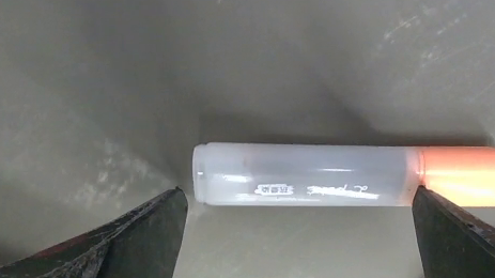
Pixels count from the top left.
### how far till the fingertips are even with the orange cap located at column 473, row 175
Around 8 mm forward.

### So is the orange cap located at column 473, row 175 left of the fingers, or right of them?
Right, I think.

